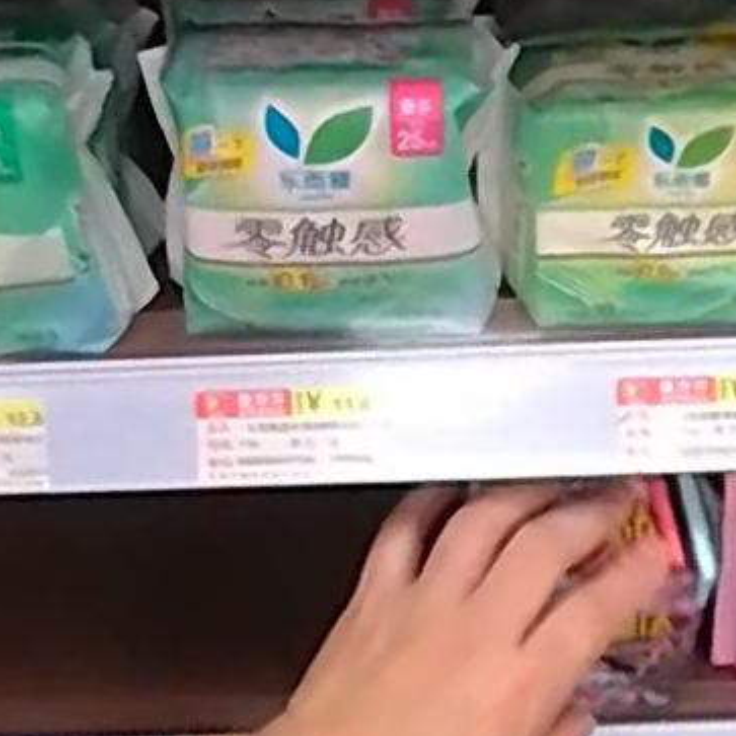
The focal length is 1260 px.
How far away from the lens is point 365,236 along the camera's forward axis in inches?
15.58

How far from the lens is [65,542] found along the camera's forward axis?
64.1cm

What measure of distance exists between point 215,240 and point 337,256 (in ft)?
0.13

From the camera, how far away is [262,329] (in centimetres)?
42.5

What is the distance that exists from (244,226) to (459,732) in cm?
16.6

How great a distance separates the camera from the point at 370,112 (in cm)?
36.7

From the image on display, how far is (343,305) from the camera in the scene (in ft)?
1.38

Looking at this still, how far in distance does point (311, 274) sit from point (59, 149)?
0.294 ft

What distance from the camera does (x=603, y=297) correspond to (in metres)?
0.42

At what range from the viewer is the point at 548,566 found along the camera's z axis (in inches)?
17.02

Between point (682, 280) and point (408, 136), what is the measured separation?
0.11m

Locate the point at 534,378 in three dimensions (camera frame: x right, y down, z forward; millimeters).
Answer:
(54, 2, 423)

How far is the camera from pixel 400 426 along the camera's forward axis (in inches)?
16.67

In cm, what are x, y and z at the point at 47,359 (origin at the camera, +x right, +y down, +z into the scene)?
(-10.8, -0.3, 42.5)

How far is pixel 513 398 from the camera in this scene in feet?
1.39

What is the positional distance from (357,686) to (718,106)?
0.21 m

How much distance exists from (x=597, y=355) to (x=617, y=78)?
0.09 m

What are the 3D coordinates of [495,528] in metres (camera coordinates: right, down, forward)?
(0.042, 0.051, 0.433)
